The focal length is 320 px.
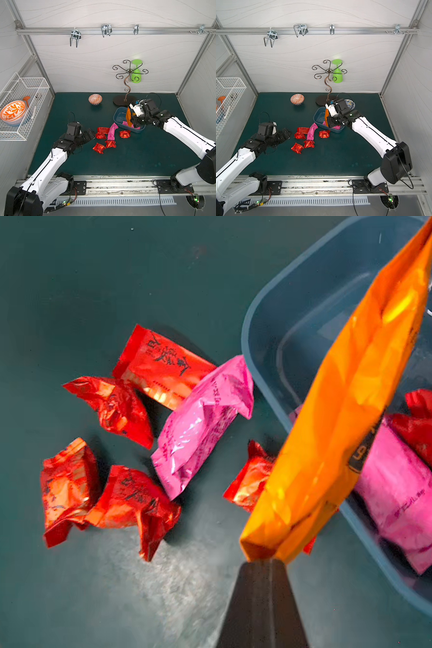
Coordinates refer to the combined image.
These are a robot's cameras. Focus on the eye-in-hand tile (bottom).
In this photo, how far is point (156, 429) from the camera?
332mm

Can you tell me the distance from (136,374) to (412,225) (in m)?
0.261

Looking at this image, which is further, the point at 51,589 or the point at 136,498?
the point at 51,589

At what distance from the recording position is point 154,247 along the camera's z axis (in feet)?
1.226

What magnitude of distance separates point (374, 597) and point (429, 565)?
0.055m

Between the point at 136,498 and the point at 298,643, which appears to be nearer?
the point at 298,643

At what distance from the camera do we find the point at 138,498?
0.277 metres

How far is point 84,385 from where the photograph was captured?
30.2 cm

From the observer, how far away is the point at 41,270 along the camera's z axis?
0.425 m

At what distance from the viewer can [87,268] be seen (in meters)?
0.400

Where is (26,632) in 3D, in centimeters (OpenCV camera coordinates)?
(-18.3, 18.0, 34.6)

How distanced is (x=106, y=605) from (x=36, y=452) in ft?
0.564

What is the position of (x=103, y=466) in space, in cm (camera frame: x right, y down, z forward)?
(-11.4, 3.1, 34.7)

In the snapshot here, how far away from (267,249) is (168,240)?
0.122 m

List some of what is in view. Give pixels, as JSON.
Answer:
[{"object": "orange tea bag", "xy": [342, 399]}]

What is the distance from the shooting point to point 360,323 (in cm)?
8.6

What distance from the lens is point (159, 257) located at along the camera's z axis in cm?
36.9
